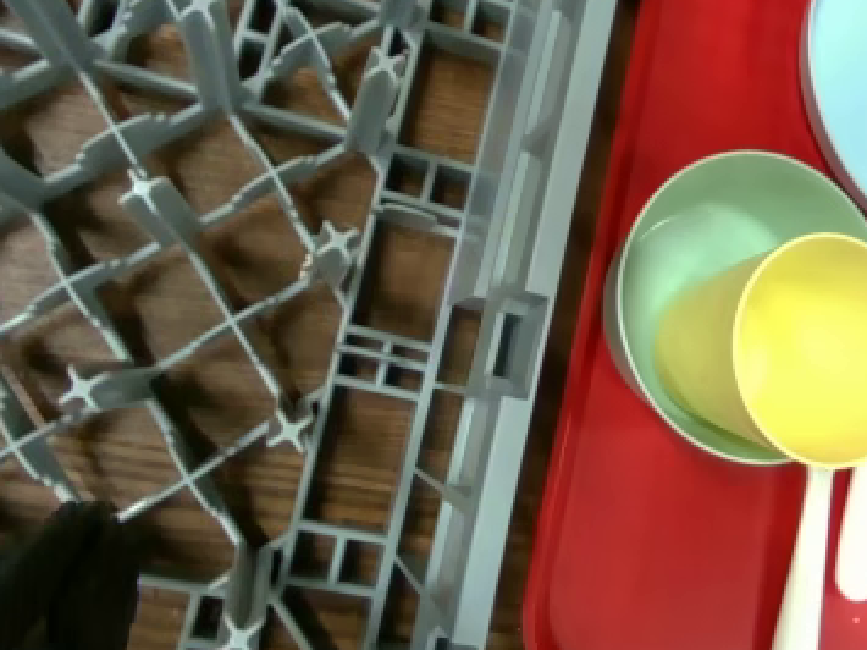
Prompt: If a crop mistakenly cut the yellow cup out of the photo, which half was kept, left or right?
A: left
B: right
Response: A

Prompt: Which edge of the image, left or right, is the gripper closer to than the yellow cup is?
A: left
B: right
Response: A

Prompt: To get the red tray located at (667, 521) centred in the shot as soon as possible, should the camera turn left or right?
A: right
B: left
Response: A

